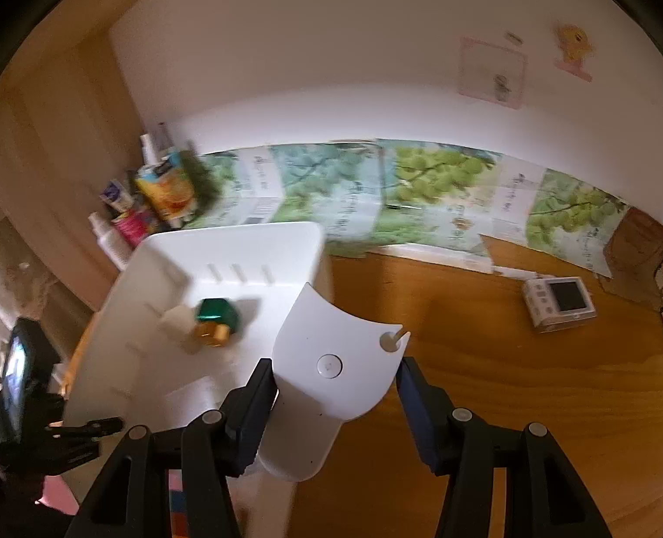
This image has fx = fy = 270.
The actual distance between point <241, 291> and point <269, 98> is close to 25.7 cm.
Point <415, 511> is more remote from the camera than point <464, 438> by 8.4 cm.
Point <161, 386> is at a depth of 24.4 cm.
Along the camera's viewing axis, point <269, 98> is 30.2 cm out.
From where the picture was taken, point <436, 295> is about 27.1 cm away.
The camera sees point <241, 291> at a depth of 31.3 cm.
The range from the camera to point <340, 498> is 15.8 cm.
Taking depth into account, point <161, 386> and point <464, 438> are 31.2 cm apart.
